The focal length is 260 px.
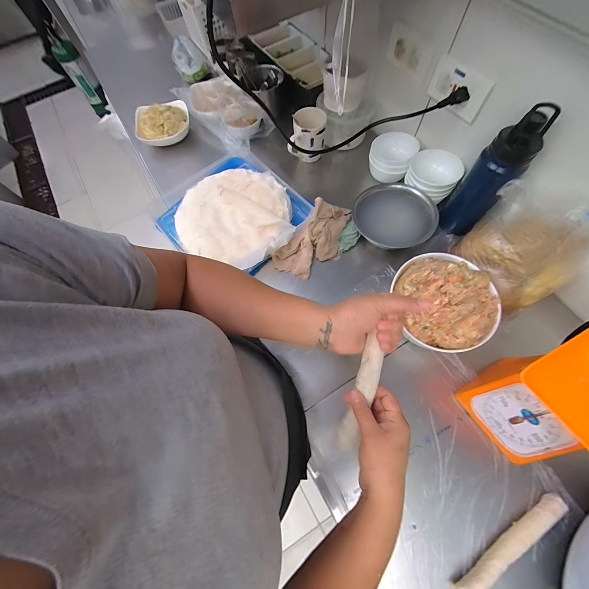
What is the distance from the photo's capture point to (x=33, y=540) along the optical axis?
0.329ft

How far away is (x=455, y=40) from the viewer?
1.472ft

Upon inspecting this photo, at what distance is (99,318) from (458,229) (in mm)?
659

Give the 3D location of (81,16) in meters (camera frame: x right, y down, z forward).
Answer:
(-0.961, -1.255, 1.178)

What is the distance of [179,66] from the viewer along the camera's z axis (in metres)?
0.849

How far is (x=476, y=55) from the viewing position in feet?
1.437

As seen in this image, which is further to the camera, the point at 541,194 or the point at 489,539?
the point at 541,194

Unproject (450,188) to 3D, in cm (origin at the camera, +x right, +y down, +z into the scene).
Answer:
(33.8, -22.9, 56.5)

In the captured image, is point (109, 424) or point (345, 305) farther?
point (345, 305)

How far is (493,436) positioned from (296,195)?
618mm

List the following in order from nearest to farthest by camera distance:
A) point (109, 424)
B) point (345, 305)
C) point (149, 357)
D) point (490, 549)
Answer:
point (109, 424) → point (149, 357) → point (345, 305) → point (490, 549)

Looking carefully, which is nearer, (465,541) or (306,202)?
(465,541)

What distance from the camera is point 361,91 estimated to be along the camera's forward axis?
1.959ft

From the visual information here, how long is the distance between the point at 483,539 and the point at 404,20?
0.880 meters

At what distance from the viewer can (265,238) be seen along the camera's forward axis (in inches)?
22.53

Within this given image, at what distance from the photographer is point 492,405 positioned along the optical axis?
429mm

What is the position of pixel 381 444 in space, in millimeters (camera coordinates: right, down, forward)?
(98, 170, 296)

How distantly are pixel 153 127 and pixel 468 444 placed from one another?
1031 mm

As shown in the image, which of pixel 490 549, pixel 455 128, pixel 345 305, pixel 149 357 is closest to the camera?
pixel 149 357

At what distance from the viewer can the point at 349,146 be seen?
70.2 cm

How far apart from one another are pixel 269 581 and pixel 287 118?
3.015 ft

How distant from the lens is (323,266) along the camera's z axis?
23.34 inches

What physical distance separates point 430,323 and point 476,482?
0.885 feet
